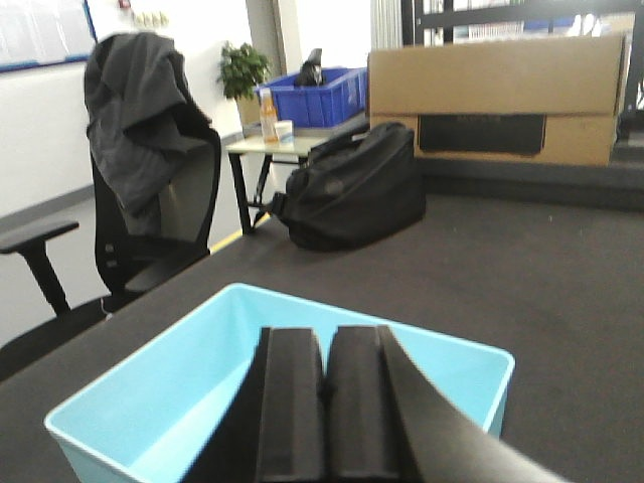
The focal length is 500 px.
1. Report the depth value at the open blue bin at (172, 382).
About 517 mm.
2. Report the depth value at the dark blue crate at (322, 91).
About 1978 mm.
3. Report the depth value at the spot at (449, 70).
About 1032 mm.
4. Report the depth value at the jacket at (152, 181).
About 1435 mm.
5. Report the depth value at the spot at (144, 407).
About 489 mm.
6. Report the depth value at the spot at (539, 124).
About 986 mm.
